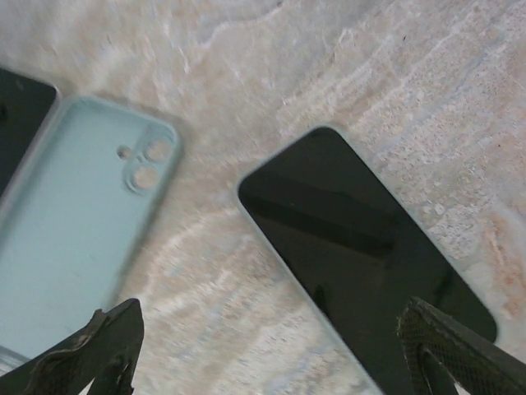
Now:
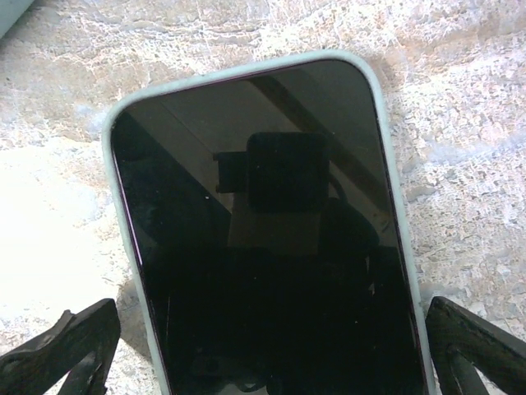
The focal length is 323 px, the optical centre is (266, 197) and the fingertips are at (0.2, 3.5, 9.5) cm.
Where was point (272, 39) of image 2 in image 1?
[285, 132]
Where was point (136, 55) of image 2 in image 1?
[228, 163]
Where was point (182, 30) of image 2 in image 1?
[245, 145]
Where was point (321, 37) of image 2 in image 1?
[305, 123]
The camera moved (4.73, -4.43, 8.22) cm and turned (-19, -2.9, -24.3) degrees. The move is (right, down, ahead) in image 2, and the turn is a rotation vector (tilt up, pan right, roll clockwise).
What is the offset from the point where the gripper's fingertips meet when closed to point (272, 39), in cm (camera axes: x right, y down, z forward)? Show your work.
In image 1: (285, 132)
Lens distortion: small
Without the rotation = (285, 132) rotated by (19, 2.9, 24.3) degrees = (358, 31)
Disparity in x = 358 - 272 = 86 px
Pixels from centre = 358 - 266 = 92 px
Depth = (focal length * move right - pixels from centre * move ahead) / disparity = (323 * 4.73 - 92 * 8.22) / 86 = (1527.79 - 756.24) / 86 = 771.55 / 86 = 9.0 cm
Right of the camera = (x - centre x) * depth / focal length = (272 - 266) * 9.0 / 323 = 0.2 cm
Down from the camera = (y - centre y) * depth / focal length = (39 - 197) * 9.0 / 323 = -4.4 cm
From the fingertips = (right, down, depth) - fingertips = (0.2, -4.4, 9.0) - (0.2, 3.5, 9.5) = (0.0, -7.9, -0.5) cm
Would closing now pinch that exact spot? no
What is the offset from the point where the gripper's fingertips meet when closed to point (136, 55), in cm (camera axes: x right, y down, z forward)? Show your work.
In image 1: (228, 163)
Lens distortion: small
Without the rotation = (228, 163) rotated by (19, 2.9, 24.3) degrees = (284, 39)
Disparity in x = 284 - 136 = 148 px
Pixels from centre = 284 - 266 = 18 px
Depth = (focal length * move right - pixels from centre * move ahead) / disparity = (323 * 4.73 - 18 * 8.22) / 148 = (1527.79 - 147.96) / 148 = 1379.83 / 148 = 9.3 cm
Right of the camera = (x - centre x) * depth / focal length = (136 - 266) * 9.3 / 323 = -3.7 cm
Down from the camera = (y - centre y) * depth / focal length = (55 - 197) * 9.3 / 323 = -4.1 cm
From the fingertips = (right, down, depth) - fingertips = (-3.7, -4.1, 9.3) - (0.2, 3.5, 9.5) = (-3.9, -7.6, -0.2) cm
Would closing now pinch that exact spot? no
